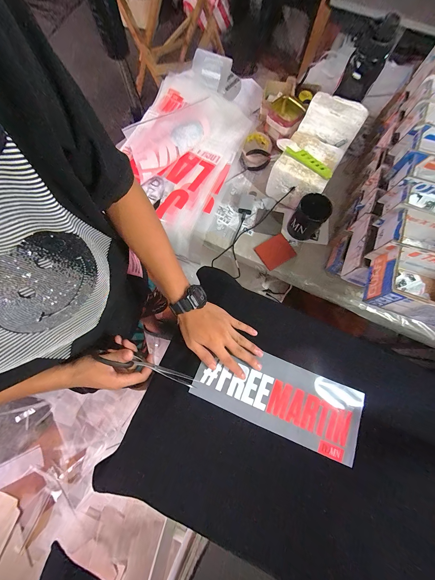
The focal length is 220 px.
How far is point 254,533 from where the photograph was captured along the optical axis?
358 millimetres

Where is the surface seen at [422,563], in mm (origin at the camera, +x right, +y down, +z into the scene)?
(324, 433, 347)

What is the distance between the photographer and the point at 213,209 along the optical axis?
653 millimetres

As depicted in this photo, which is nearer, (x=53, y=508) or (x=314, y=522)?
(x=314, y=522)

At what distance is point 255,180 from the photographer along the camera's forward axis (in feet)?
2.256

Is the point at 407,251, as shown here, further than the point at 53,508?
No

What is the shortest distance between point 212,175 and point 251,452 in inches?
28.78

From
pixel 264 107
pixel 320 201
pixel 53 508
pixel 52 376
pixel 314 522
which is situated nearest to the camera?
pixel 52 376

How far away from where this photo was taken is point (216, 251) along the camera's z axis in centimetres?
64.5

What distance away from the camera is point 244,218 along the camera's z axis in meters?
0.647

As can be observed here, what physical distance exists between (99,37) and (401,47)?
1.103 metres

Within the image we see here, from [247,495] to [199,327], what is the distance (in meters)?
0.325

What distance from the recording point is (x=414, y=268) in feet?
1.395

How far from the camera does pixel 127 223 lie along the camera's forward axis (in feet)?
1.124

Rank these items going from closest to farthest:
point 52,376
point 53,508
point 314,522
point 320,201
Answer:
1. point 52,376
2. point 314,522
3. point 320,201
4. point 53,508

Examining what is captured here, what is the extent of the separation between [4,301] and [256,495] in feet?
1.645

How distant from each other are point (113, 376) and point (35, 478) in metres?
1.277

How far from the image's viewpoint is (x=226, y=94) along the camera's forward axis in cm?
78.1

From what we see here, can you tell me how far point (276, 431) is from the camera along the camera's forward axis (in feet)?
1.259

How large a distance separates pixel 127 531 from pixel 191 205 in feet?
4.792

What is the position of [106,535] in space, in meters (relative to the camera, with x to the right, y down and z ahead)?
(-0.507, 1.121, 0.982)

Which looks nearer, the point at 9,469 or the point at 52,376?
the point at 52,376

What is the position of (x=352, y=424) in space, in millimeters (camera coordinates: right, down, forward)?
(239, 239, 391)
